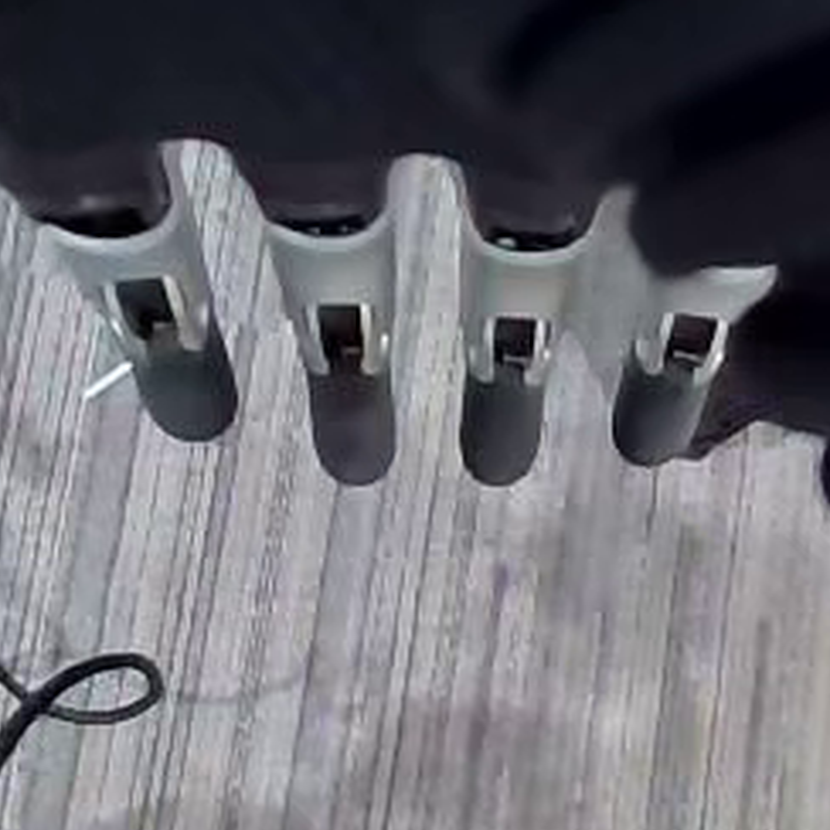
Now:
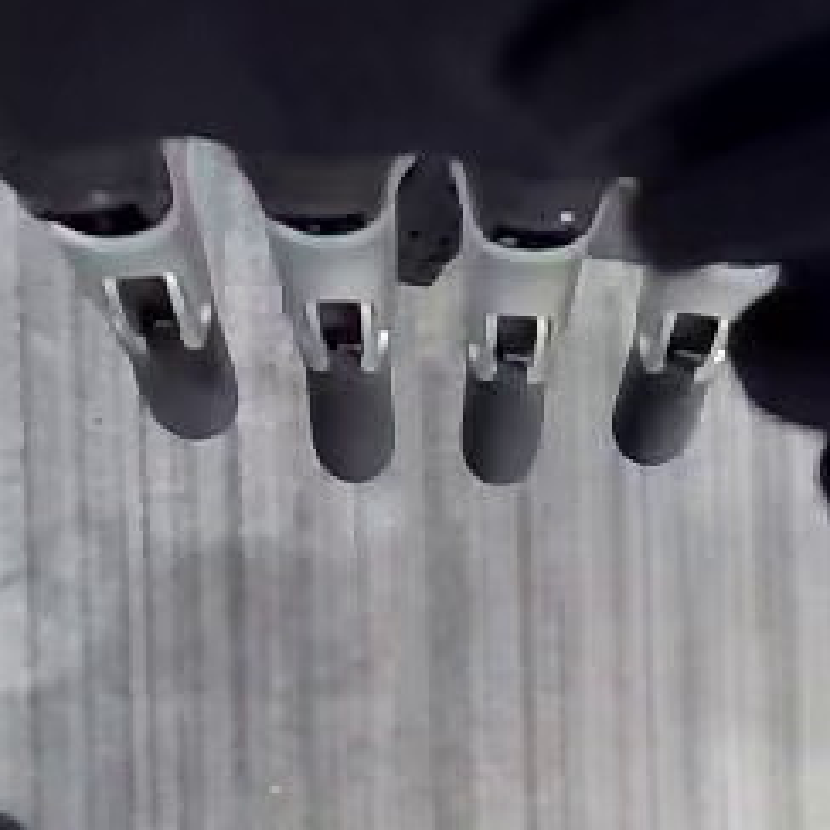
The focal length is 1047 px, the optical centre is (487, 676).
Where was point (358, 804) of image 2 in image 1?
out of view
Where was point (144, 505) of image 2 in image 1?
[413, 632]
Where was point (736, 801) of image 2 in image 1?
out of view
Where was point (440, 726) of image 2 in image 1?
out of view
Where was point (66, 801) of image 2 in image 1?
out of view
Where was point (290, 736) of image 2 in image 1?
out of view
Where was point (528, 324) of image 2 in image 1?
on the gripper
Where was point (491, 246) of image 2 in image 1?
on the gripper
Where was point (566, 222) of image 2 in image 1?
on the gripper
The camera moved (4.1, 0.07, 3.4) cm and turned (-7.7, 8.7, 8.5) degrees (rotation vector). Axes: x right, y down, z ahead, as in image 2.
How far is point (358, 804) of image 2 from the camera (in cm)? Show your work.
In image 1: out of view, so can't triangulate
Estimated depth ~ 62.7 cm
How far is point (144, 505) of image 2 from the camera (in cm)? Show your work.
In image 1: (413, 632)
Lens distortion: small
Without the rotation = (413, 632) rotated by (7.7, -8.7, -8.5) degrees = (232, 511)
Parallax in x = 232 - 144 = 88 px
Pixels from centre = 232 - 487 = -255 px
Depth = (focal length * move right - pixels from centre * move ahead) / parallax = (1047 * 4.1 - (-255) * 3.4) / 88 = (4292.7 - (-867)) / 88 = 5159.7 / 88 = 58.6 cm
